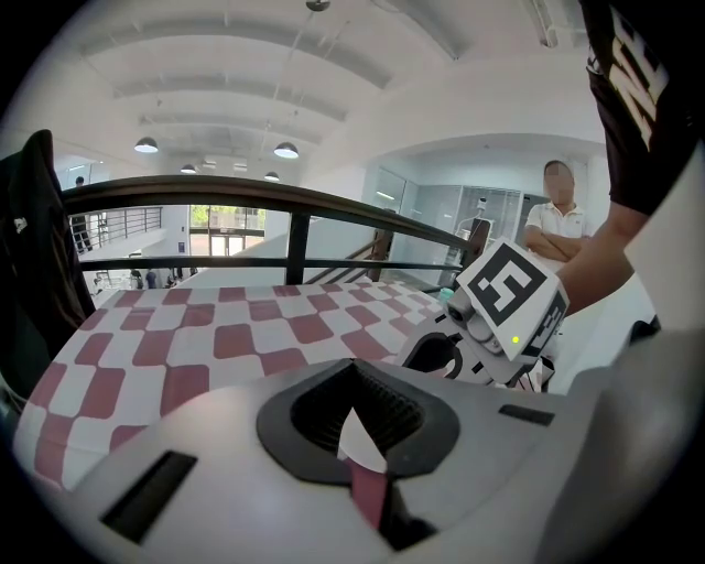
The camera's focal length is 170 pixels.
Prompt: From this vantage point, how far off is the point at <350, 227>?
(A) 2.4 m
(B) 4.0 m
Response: (A) 2.4 m

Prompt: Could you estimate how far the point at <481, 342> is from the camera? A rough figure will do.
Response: 0.1 m

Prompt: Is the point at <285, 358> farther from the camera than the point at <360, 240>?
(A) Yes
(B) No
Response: (B) No

